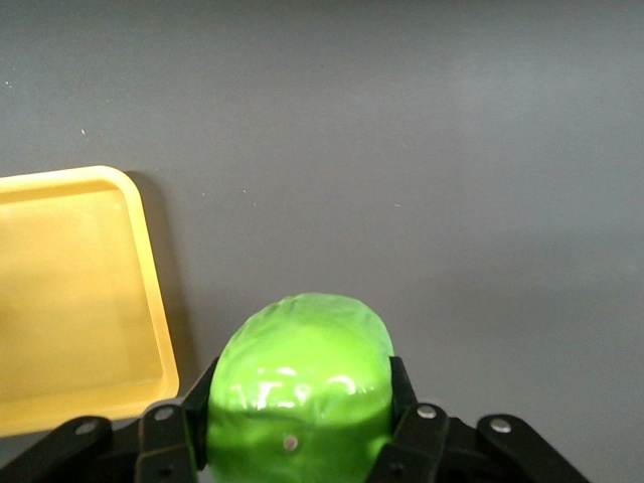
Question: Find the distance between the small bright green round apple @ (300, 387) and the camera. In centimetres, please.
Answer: 12.4 centimetres

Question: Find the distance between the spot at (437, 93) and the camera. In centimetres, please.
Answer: 41.1 centimetres

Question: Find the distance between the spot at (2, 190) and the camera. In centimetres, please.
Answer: 37.6 centimetres

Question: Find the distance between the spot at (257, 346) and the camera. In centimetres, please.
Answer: 13.7 centimetres

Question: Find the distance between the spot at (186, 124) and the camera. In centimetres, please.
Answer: 40.1 centimetres

